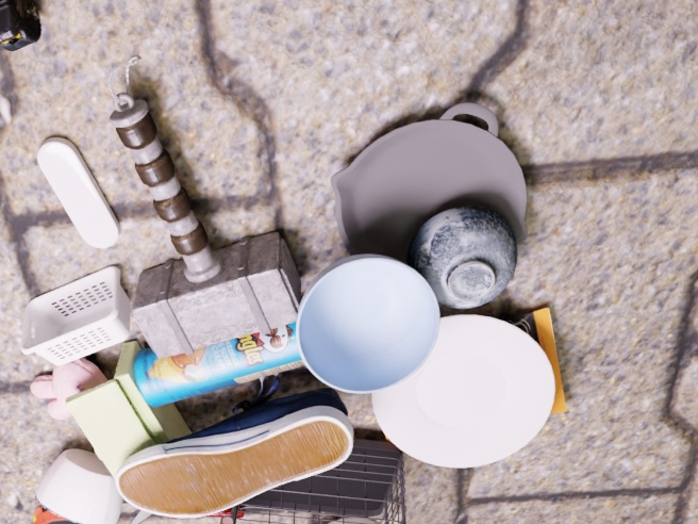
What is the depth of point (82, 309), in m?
1.09
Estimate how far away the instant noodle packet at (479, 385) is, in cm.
117.0
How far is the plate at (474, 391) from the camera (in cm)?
114.4
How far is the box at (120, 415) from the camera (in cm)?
119.2
